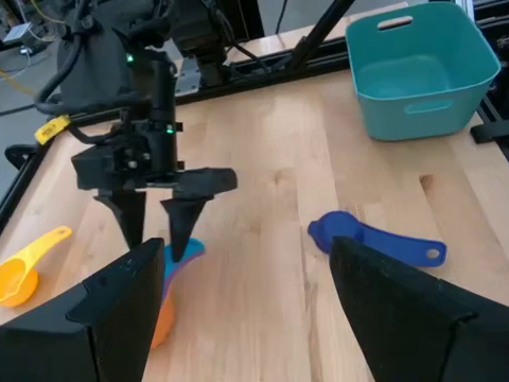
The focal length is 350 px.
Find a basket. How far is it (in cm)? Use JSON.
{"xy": [422, 69], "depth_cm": 50.2}
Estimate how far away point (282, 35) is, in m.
0.70
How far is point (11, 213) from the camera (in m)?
0.59
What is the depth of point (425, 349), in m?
0.07
